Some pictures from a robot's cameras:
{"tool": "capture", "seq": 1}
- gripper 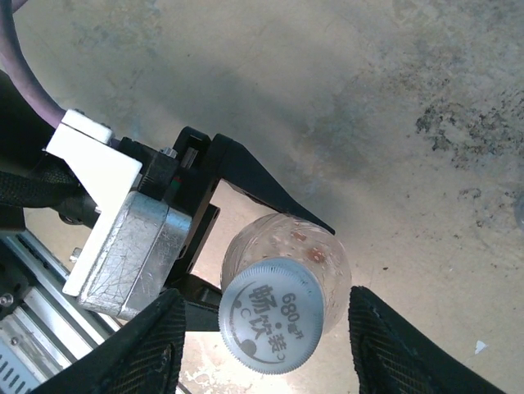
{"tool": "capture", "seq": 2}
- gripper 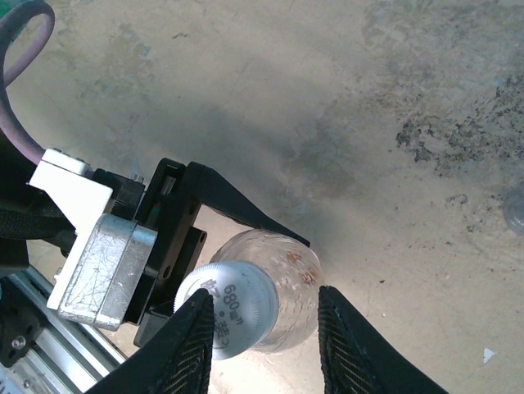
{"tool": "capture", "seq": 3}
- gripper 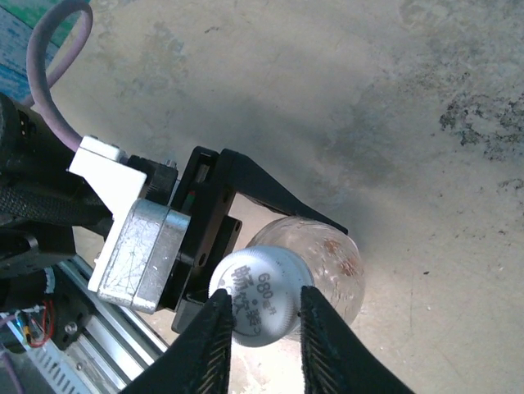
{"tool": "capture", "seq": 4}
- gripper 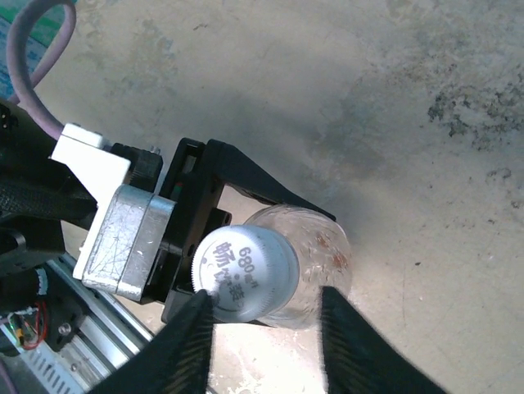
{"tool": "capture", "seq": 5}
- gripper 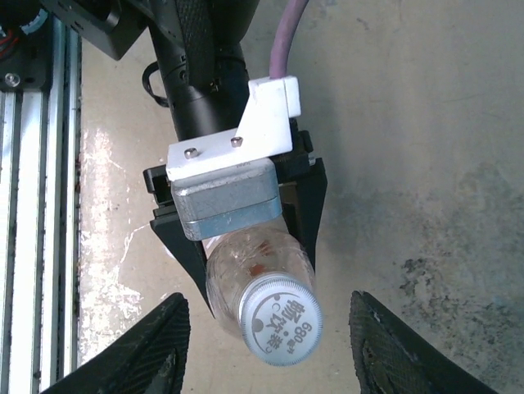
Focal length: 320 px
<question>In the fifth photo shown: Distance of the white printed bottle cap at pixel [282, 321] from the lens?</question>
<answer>Roughly 4.4 inches from the viewpoint.</answer>
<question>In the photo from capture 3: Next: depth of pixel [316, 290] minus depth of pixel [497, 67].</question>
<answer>Close to -9.5 inches.</answer>
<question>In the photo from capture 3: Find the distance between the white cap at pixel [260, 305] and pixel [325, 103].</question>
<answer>12.7 inches</answer>
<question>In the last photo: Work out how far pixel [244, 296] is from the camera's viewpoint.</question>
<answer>The depth is 4.6 inches.</answer>
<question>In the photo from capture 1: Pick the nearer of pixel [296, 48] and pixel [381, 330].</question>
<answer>Pixel [381, 330].</answer>
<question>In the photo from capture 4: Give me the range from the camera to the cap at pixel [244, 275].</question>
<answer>I'd say 3.8 inches.</answer>
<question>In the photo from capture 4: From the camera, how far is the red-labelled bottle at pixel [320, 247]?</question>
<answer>The camera is 7.1 inches from the red-labelled bottle at pixel [320, 247].</answer>
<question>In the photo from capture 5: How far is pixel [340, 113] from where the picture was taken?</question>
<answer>16.4 inches, roughly.</answer>
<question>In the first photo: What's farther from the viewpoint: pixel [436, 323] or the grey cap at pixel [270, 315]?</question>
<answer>Pixel [436, 323], it's more distant.</answer>
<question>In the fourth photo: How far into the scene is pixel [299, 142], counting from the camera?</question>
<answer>The depth is 14.9 inches.</answer>
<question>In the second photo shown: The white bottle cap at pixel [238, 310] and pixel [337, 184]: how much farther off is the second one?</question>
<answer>Around 10.4 inches, I think.</answer>
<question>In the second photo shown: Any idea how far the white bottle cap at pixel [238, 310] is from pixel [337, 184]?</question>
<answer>Best guess: 11.2 inches.</answer>
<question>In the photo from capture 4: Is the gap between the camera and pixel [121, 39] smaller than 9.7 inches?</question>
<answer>no</answer>
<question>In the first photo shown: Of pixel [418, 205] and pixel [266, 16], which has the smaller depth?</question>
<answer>I'd say pixel [418, 205].</answer>
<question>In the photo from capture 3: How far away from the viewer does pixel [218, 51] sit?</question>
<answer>The depth is 17.4 inches.</answer>
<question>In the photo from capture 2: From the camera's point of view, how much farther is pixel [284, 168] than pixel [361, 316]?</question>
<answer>Pixel [284, 168] sits 12.1 inches further back.</answer>
